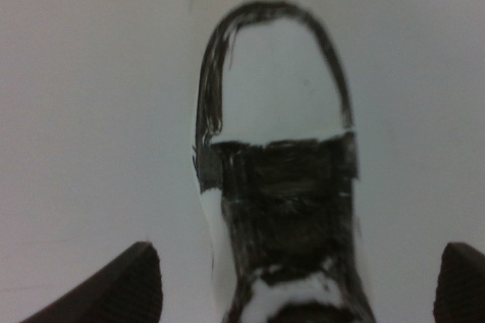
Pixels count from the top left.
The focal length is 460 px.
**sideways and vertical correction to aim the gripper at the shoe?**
left: 7 millimeters, up: 28 millimeters

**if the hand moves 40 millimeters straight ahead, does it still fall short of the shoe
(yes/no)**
no

